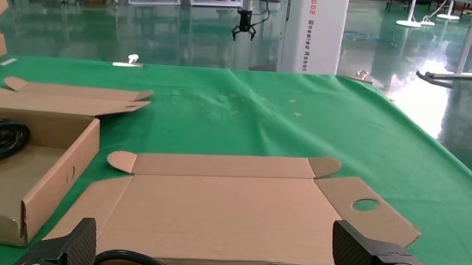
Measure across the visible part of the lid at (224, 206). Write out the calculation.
Real size ≈ 34.3 cm
Edges: (78, 198), (403, 217)
Size in the image = √((403 - 78)² + (217 - 198)²) = 326 px
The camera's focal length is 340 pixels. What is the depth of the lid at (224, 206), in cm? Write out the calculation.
Depth = focal length × real size / size in the image = 340 × 34.3 / 326 = 35.8 cm
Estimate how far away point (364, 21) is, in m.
4.406
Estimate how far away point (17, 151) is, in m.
0.461
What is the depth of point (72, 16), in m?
4.567
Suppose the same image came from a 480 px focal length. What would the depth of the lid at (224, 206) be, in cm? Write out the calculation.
Depth = focal length × real size / size in the image = 480 × 34.3 / 326 = 50.5 cm
